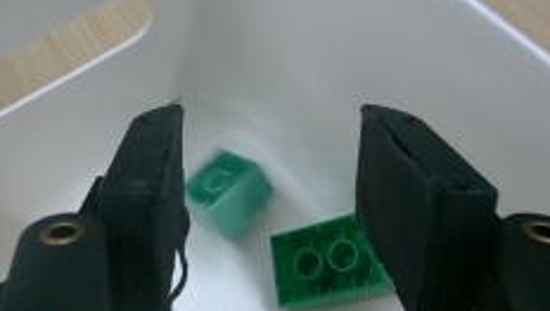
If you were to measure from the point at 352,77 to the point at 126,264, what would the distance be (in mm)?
130

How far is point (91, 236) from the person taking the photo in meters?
0.07

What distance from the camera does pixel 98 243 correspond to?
66 millimetres

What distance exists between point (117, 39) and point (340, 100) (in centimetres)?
16.4

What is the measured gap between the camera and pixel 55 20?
0.527 feet

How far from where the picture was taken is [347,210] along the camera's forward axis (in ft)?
0.81

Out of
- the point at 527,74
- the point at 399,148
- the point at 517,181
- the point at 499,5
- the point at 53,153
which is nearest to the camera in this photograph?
the point at 399,148

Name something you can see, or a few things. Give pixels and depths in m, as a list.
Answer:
- green brick (330, 264): 0.222 m
- mint brick (231, 193): 0.235 m

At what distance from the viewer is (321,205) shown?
25.3 cm

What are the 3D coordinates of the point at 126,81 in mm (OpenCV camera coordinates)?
(-62, -30, 208)

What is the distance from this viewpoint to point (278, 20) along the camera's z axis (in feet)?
0.64

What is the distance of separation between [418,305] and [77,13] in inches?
5.48

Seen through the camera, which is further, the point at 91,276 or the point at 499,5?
the point at 499,5

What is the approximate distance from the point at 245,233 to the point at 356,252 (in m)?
0.06

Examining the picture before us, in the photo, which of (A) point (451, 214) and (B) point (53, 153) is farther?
(B) point (53, 153)

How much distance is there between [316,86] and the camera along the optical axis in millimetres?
207

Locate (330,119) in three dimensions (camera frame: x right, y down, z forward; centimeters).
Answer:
(2.2, -1.5, 21.5)

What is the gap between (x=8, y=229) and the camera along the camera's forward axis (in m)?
0.23
